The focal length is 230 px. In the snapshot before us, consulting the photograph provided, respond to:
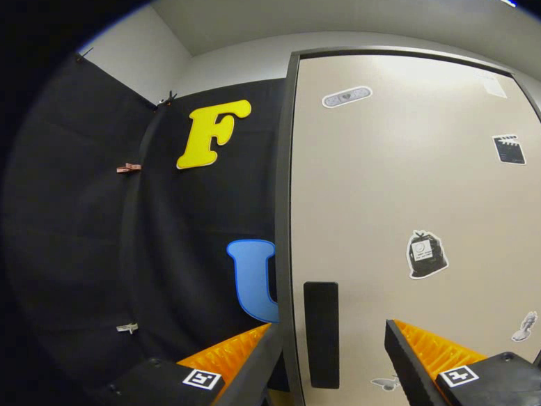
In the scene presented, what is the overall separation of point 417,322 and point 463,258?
0.097 meters

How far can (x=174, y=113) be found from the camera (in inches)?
39.79

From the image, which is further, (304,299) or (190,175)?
(190,175)

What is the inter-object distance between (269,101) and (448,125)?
2.610 ft

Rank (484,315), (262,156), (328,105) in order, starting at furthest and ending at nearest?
(262,156)
(328,105)
(484,315)

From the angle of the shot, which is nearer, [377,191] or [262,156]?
[377,191]

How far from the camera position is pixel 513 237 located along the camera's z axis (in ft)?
0.481

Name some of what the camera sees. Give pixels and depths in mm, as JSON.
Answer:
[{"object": "dark vertical handle", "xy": [322, 335], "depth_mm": 211}, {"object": "shoe cabinet", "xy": [425, 198], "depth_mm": 206}]

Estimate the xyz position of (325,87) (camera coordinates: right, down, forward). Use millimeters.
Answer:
(67, -198, 292)

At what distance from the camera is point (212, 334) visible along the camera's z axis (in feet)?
2.155

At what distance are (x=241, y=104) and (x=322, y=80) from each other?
70.5 centimetres

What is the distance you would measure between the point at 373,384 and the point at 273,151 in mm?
788

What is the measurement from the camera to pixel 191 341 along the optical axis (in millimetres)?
661

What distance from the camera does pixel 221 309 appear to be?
67.7cm

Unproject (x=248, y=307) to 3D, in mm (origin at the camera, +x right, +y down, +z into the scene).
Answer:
(-87, 363, 643)

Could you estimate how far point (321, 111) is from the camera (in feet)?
0.927

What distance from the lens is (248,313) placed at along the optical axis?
63.0cm

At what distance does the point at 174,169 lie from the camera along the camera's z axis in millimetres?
893
